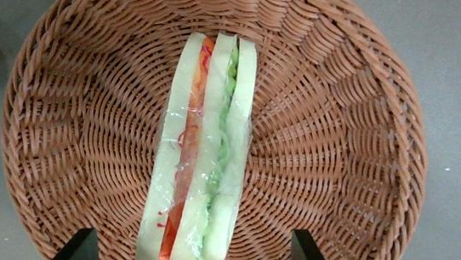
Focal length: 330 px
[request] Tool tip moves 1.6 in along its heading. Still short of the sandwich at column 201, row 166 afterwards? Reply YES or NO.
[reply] NO
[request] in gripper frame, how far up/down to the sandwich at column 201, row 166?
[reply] 1.2 in up
